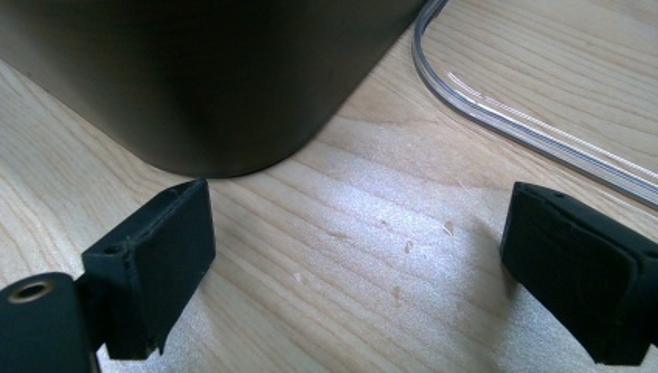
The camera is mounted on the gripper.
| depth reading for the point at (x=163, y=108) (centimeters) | 8.7 |
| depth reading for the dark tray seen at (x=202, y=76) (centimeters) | 7.9 |
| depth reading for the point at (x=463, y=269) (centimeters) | 11.1 |
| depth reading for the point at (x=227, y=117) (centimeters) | 9.4 |
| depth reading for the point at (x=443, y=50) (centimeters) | 15.4 |
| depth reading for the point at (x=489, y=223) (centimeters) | 11.8 |
